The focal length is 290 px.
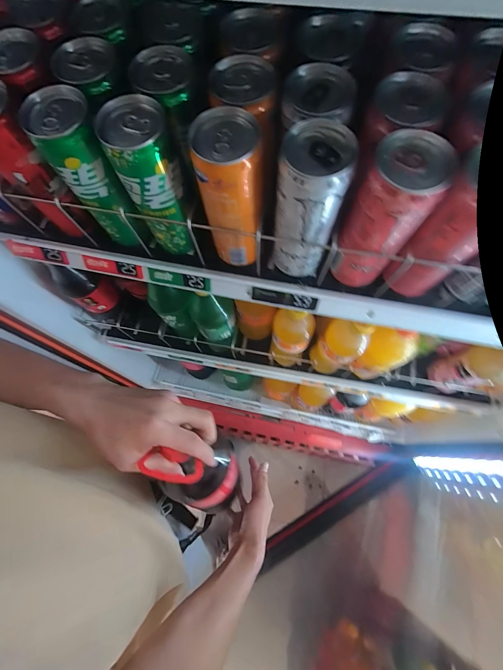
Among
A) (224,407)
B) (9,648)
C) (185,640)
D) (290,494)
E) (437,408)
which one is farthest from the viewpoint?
(290,494)

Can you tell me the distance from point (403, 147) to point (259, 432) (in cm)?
92.3

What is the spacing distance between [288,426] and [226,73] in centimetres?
93.3

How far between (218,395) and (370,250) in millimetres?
754

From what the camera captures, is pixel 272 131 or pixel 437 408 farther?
pixel 437 408

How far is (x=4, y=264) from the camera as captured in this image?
1.426ft

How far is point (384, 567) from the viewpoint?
111.6 centimetres

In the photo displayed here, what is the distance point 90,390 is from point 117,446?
0.226ft

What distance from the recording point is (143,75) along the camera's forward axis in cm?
23.3

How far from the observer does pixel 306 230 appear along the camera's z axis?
10.00 inches

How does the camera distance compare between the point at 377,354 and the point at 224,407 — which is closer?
the point at 377,354

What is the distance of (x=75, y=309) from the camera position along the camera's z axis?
0.551 m

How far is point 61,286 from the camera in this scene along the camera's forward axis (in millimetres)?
450

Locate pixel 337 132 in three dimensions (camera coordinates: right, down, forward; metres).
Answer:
(0.064, -0.151, 0.213)

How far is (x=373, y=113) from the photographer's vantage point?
22.8 centimetres

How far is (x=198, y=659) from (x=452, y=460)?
647mm

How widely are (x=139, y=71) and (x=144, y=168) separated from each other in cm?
8.7

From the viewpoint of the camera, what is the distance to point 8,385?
30.7cm

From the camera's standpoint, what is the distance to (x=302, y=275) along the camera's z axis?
1.097ft

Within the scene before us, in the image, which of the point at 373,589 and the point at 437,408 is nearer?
the point at 437,408

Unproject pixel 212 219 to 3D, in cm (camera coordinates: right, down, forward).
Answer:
(-3.6, -10.6, 26.3)

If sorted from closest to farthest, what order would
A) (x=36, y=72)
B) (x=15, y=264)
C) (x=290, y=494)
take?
(x=36, y=72)
(x=15, y=264)
(x=290, y=494)

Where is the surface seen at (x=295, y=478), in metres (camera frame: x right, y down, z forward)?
(0.202, 0.656, 1.303)
